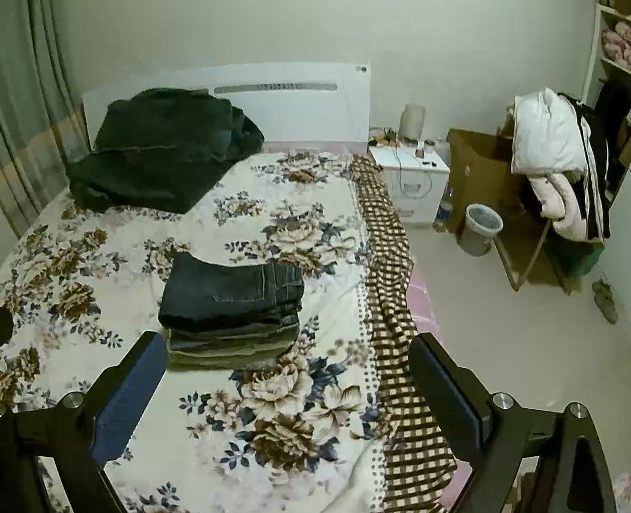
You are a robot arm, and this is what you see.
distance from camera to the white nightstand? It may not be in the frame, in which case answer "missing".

The depth is 166.4 cm.

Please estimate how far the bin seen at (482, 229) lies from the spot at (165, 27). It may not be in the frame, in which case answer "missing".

About 218.3 cm apart.

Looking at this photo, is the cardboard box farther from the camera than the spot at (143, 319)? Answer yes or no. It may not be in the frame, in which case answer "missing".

Yes

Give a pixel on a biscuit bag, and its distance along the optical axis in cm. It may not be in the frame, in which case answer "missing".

missing

